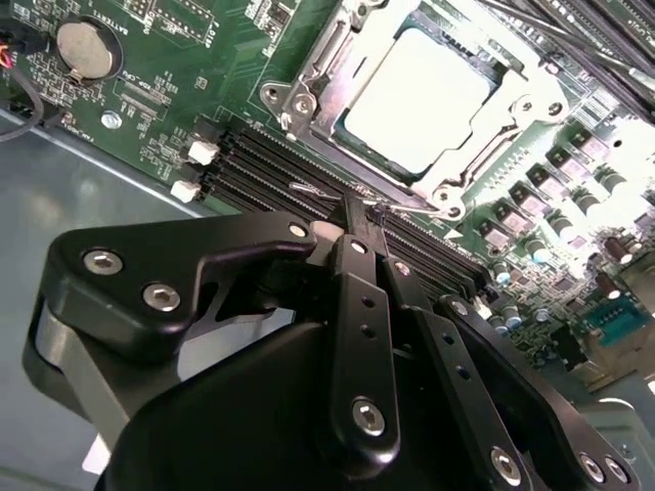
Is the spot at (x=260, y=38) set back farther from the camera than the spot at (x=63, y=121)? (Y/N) N.
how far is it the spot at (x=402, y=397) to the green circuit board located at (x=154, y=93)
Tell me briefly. 5.8 in
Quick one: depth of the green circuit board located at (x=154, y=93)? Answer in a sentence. It's about 6.4 in away.
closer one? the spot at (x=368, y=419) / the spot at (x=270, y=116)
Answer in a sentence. The spot at (x=368, y=419) is in front.
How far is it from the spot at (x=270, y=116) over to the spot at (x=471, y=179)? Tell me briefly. approx 3.4 in
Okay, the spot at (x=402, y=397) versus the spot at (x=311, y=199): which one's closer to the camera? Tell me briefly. Should be the spot at (x=402, y=397).
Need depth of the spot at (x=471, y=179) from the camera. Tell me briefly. About 6.7 in.
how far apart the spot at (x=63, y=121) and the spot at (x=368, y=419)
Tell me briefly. roughly 7.0 in
